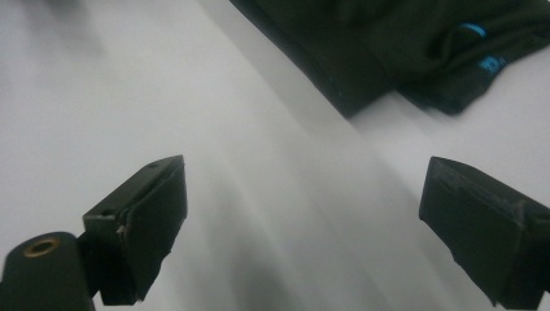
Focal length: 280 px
As for the spot at pixel x=213, y=65 and the spot at pixel x=40, y=244, the farther away is the spot at pixel x=213, y=65.
Seen from the camera, of the garment at x=389, y=44 and the spot at pixel x=433, y=258 the further one is the garment at x=389, y=44.
The distance from the camera to the spot at pixel x=328, y=160 is 5.9in.
The camera's distance to the spot at pixel x=266, y=237 comes out to 5.1in.
The Euclidean distance from the spot at pixel x=433, y=258 to the garment at x=389, y=44 measures 4.7in.
The spot at pixel x=376, y=134 is at a depth of 6.1in.
